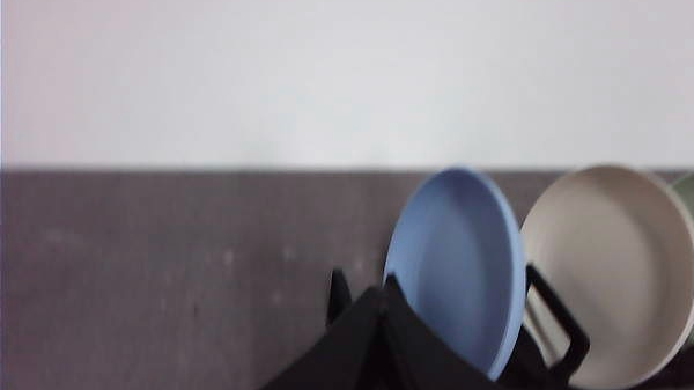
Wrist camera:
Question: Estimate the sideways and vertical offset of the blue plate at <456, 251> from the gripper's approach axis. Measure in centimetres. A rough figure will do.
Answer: 7 right, then 14 down

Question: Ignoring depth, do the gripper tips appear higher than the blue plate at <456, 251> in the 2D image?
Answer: no

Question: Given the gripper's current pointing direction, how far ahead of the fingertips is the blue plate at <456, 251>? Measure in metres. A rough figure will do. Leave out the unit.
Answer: 0.31

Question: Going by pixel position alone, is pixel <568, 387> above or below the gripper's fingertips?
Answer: below

